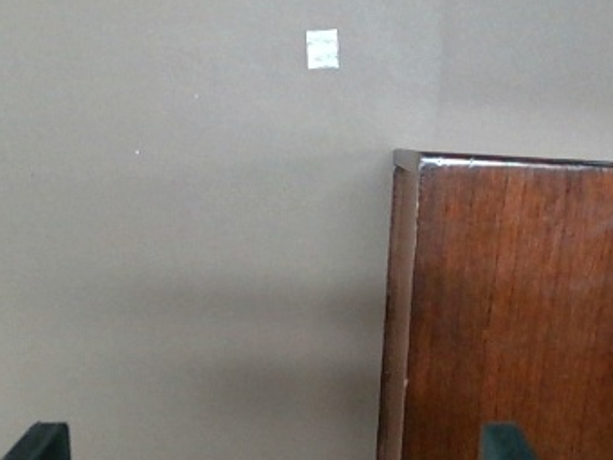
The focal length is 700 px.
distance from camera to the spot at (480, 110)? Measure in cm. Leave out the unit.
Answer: 53.4
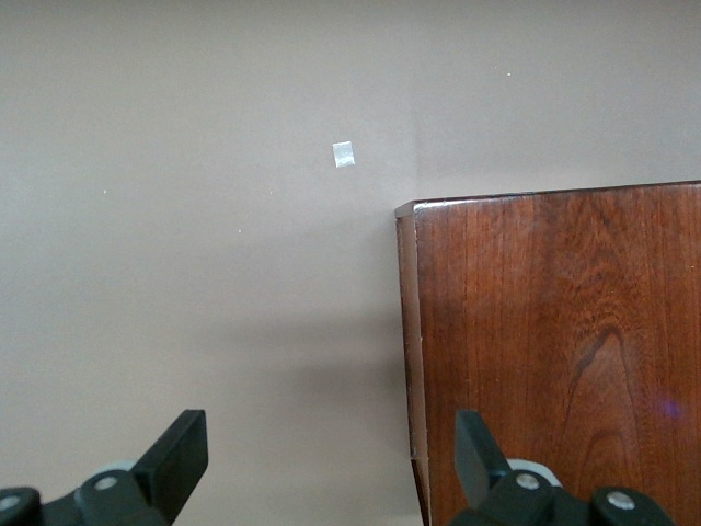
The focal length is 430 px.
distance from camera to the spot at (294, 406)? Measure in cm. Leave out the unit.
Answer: 57.2
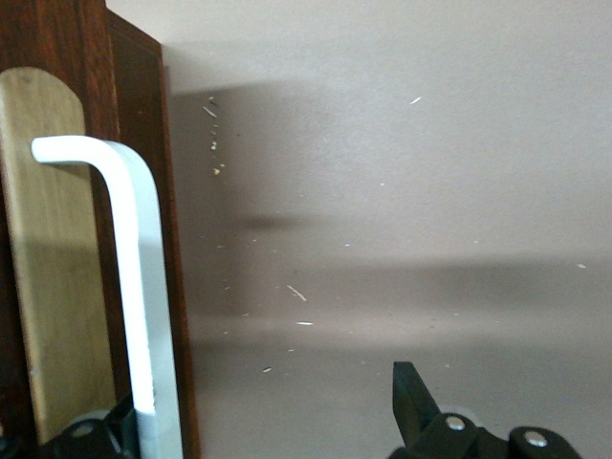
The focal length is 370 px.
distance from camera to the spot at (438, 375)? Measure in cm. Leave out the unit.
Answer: 25.2
